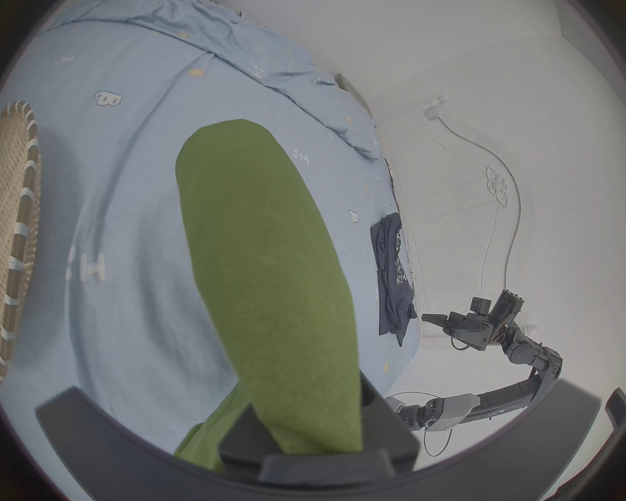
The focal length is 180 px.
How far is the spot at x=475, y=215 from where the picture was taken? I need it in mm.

approximately 654mm

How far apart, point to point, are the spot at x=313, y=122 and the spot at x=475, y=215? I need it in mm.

approximately 844mm

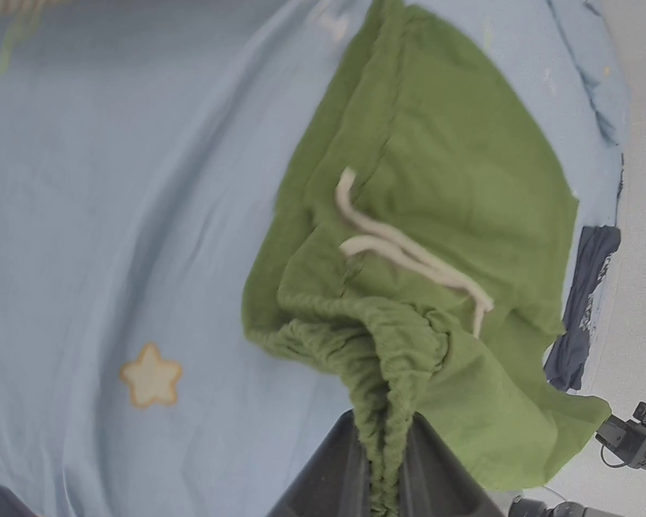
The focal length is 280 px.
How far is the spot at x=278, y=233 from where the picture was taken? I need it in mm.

approximately 157mm

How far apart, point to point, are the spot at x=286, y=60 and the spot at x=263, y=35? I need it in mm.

approximately 20mm

